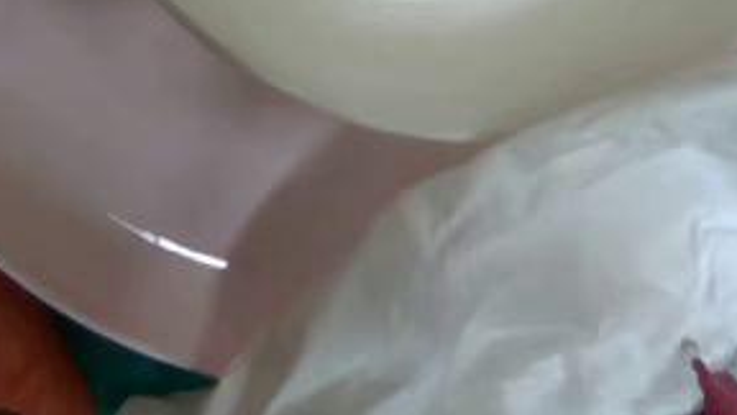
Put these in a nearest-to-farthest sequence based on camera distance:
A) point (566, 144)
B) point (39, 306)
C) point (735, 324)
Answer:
point (566, 144)
point (735, 324)
point (39, 306)

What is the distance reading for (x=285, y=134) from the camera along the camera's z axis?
156mm

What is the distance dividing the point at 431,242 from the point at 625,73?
4.1 cm

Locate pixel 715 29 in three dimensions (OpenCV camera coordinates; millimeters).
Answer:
(50, -26, 120)

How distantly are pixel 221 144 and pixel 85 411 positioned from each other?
0.178ft

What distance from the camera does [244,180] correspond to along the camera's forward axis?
157 millimetres

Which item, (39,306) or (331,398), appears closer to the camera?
(331,398)

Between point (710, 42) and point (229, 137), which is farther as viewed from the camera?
point (229, 137)

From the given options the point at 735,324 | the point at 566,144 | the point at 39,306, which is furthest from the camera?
the point at 39,306

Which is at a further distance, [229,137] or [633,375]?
[229,137]

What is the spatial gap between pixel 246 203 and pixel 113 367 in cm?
4.4

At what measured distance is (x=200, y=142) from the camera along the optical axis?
0.154 metres

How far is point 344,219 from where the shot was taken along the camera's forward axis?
162mm

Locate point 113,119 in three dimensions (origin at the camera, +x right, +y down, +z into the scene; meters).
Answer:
(-0.046, -0.016, 0.149)

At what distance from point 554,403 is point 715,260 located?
0.031m

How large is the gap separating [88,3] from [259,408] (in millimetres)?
76

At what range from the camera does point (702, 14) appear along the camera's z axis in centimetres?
12.3

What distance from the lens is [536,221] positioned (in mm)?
108

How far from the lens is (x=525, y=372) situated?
4.67 inches

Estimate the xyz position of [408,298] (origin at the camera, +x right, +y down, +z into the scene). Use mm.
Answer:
(5, 12, 109)

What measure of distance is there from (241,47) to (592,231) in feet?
0.170

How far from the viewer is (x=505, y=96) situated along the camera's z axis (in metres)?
0.126

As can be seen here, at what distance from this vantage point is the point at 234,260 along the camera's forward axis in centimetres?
15.9
